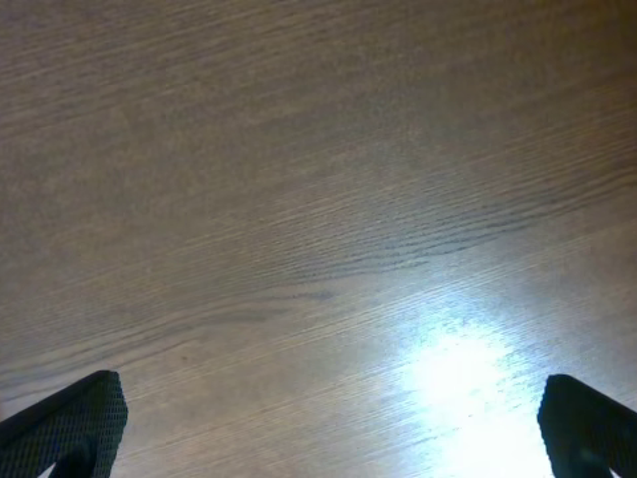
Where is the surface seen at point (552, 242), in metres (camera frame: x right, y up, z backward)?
(0.189, -0.003, -0.340)

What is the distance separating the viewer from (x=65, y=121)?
27.9 cm

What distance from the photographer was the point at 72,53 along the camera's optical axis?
0.27m

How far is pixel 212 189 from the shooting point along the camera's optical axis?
0.981 feet

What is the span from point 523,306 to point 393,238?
12.9 centimetres

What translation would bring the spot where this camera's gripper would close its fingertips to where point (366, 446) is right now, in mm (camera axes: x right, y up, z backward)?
(38, -140, -266)

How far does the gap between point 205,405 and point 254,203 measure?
0.529ft

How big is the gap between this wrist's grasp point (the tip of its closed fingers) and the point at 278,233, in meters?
0.22

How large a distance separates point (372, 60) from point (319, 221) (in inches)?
4.61

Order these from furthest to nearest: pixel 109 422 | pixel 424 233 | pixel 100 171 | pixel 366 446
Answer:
pixel 366 446
pixel 424 233
pixel 100 171
pixel 109 422

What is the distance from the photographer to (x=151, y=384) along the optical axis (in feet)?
1.06

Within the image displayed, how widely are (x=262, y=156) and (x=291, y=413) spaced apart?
20.3 cm

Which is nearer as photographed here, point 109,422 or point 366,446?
point 109,422

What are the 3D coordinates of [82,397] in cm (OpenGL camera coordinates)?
(-4.4, -3.0, -8.2)

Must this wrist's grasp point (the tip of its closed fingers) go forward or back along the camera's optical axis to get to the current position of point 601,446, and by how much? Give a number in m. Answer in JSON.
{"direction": "back", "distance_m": 0.023}

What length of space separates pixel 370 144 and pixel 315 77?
0.195 ft

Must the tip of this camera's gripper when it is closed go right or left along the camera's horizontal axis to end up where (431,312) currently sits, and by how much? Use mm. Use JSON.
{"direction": "right", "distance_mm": 88}

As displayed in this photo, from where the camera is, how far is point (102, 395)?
89 millimetres

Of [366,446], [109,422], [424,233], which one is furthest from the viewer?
[366,446]

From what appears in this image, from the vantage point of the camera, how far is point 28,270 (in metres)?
0.30

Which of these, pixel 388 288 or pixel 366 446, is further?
pixel 366 446

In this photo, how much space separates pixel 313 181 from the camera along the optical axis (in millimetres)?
306

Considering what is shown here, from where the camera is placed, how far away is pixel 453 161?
0.32 meters

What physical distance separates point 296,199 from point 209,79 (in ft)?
0.32

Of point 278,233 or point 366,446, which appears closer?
point 278,233

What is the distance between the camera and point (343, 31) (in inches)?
11.33

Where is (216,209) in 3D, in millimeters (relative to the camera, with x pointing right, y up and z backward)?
(-70, 21, -302)
